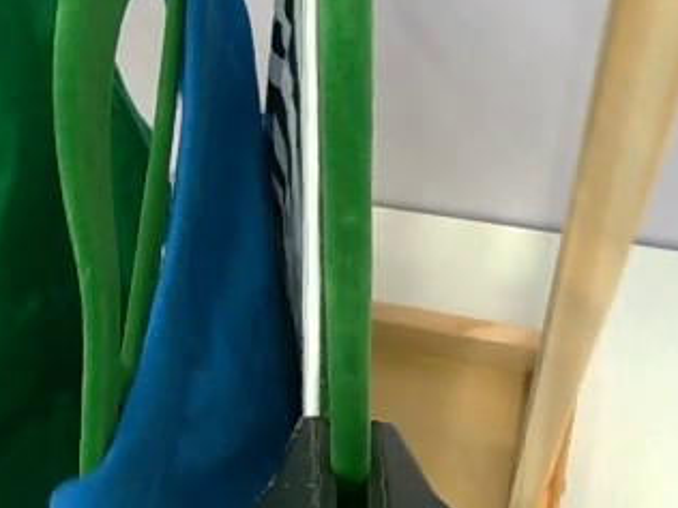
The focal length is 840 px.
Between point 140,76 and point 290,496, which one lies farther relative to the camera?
point 140,76

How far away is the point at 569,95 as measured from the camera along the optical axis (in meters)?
0.57

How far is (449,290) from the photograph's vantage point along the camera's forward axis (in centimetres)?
70.1

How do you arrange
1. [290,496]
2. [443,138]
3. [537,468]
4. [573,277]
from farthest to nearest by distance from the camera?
1. [443,138]
2. [537,468]
3. [573,277]
4. [290,496]

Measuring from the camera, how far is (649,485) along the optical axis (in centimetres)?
59.0

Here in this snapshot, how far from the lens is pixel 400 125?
649mm

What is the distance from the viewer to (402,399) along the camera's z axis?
2.118 feet

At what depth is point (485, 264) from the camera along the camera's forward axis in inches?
27.92

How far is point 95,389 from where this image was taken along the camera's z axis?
0.20m

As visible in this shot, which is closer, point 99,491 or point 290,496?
point 290,496

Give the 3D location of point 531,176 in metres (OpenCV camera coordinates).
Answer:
(0.151, -0.060, 0.662)

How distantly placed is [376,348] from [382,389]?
0.109ft

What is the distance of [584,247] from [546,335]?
64 millimetres

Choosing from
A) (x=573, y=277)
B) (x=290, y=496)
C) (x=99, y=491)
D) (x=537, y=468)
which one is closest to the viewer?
(x=290, y=496)

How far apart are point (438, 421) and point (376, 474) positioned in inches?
21.10

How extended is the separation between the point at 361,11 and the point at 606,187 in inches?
4.37

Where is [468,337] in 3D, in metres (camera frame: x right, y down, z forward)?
(0.097, 0.063, 0.622)

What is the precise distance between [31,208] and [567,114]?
0.40m

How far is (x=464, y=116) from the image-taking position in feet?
2.03

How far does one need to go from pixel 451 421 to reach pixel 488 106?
0.769 feet

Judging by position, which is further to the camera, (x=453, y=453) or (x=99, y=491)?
(x=453, y=453)

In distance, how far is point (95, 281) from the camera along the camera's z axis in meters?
0.20

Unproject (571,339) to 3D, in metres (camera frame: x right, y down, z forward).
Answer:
(0.074, 0.028, 0.265)
